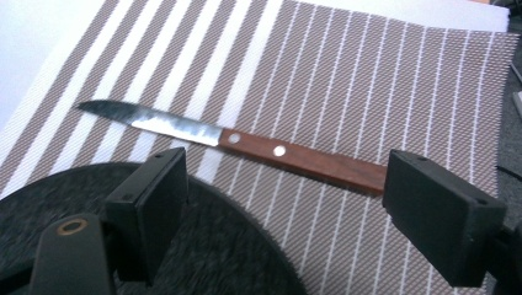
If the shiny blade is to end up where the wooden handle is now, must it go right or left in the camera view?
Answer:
right
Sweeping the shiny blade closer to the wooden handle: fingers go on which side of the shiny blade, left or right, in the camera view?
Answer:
left
